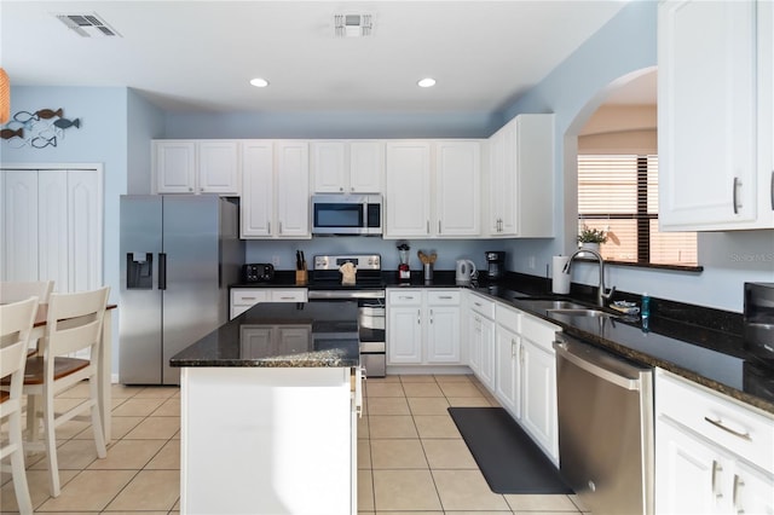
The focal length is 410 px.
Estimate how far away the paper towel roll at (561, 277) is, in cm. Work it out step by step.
Endpoints: (561, 255), (561, 294)
Physical size ≈ 28.9 cm
Size in pixels = 294 − 255 = 39 px
Depth = focal length × physical size / size in pixels = 410 × 28.9 / 39 = 303.8 cm
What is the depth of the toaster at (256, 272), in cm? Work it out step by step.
Endpoints: (242, 273), (274, 272)
Physical size ≈ 33.4 cm
Size in pixels = √((274 − 242)² + (273 − 272)²) = 32 px
Depth = focal length × physical size / size in pixels = 410 × 33.4 / 32 = 427.9 cm
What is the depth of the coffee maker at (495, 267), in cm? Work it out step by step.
Endpoints: (495, 250), (495, 279)
Physical size ≈ 30.8 cm
Size in pixels = 279 − 250 = 29 px
Depth = focal length × physical size / size in pixels = 410 × 30.8 / 29 = 435.4 cm
